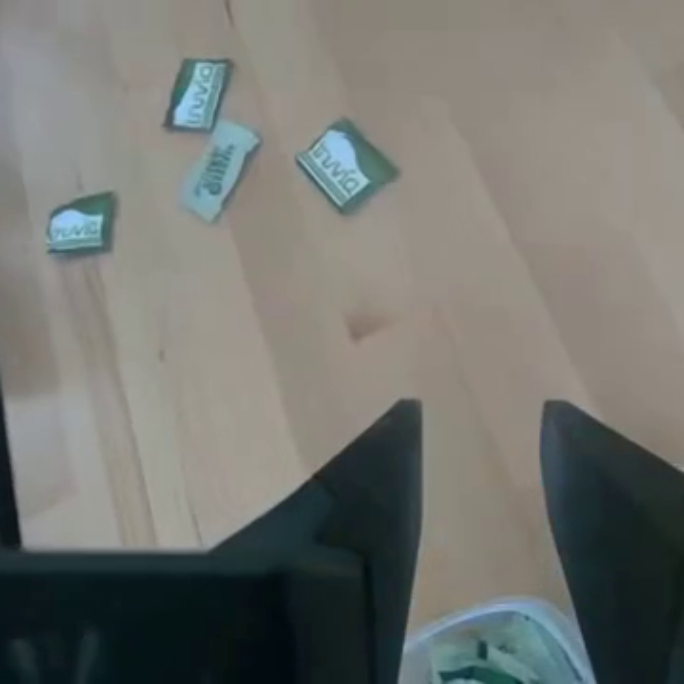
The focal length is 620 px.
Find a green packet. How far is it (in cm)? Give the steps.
Position in the image: (348, 168)
Endpoints: (321, 189), (369, 145)
Size in the image = √((369 − 321)² + (189 − 145)²) = 65 px
Physical size ≈ 3.5 cm
Depth = focal length × physical size / size in the image = 620 × 3.5 / 65 = 33.4 cm
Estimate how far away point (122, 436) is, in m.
0.346
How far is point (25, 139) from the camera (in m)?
0.437
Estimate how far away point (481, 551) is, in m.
0.268
